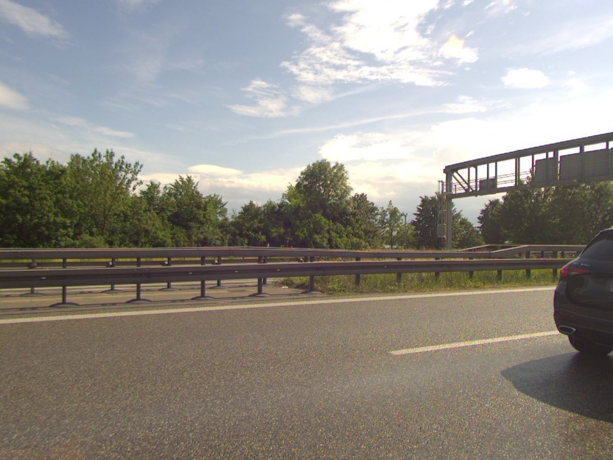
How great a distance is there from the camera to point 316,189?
147ft

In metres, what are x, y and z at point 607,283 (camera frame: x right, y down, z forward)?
(3.05, 0.52, 4.64)

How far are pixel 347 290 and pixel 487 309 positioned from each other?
10.9 feet

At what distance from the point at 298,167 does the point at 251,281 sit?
30917 millimetres

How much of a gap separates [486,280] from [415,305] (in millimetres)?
5508

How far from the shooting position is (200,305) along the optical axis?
8264 millimetres

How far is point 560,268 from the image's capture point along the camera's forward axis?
4726mm

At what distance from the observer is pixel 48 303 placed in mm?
8104

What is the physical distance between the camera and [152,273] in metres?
8.86

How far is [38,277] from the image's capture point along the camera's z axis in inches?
311

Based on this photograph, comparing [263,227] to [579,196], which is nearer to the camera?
[263,227]

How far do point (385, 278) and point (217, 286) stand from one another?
4.40 m

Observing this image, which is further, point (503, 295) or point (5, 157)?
point (5, 157)

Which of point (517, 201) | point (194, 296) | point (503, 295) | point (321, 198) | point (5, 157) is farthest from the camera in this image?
point (517, 201)

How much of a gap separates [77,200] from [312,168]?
19.9 metres

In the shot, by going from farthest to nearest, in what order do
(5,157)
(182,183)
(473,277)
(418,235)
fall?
1. (418,235)
2. (182,183)
3. (5,157)
4. (473,277)

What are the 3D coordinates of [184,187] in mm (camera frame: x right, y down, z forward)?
(-12796, -4272, 46500)

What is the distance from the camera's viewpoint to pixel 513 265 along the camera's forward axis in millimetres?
13965

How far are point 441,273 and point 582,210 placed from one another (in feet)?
199

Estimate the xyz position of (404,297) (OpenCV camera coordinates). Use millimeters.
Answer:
(2104, 1395, 9823)

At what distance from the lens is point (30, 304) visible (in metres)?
7.99

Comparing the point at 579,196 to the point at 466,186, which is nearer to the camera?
the point at 466,186

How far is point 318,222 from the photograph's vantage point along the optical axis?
39.3 m
